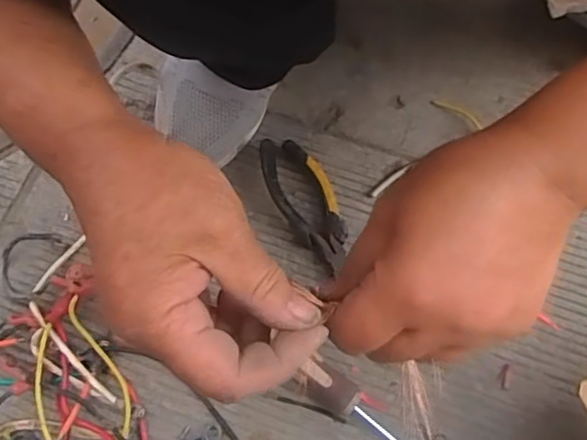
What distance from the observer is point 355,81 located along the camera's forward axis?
0.54 m

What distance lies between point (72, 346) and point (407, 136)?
32.6 centimetres

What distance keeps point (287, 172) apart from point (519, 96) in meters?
0.22

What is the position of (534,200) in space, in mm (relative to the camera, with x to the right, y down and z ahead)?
(96, -8, 239)

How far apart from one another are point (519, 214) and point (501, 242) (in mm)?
13

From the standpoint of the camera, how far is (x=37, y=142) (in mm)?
236

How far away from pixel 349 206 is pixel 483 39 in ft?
0.72

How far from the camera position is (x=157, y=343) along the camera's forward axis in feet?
0.71

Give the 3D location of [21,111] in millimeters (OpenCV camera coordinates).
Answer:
(-110, -43, 232)

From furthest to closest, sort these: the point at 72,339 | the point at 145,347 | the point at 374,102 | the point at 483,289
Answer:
the point at 374,102 > the point at 72,339 > the point at 483,289 > the point at 145,347

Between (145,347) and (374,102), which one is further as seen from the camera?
(374,102)

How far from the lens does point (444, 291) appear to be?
236mm

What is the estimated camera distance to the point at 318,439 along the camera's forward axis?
17.02 inches

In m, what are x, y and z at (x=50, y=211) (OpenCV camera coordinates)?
(-0.206, -0.007, 0.489)

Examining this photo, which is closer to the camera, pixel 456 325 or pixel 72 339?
pixel 456 325

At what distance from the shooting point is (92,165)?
8.93 inches

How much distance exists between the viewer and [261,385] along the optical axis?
22.3cm

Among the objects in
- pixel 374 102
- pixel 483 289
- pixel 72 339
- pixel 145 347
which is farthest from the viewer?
pixel 374 102

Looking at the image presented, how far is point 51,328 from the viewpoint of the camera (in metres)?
0.42

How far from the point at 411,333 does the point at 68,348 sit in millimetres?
286

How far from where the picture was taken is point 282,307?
0.24m

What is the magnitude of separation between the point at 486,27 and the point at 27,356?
499 mm
